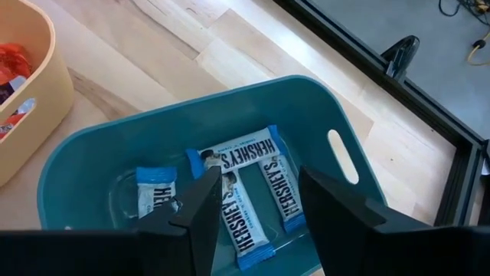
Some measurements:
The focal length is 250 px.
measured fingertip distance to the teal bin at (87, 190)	135mm
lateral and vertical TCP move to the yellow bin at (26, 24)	left by 163mm, then up by 69mm
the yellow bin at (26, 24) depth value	174mm
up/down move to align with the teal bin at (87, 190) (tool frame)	down by 39mm
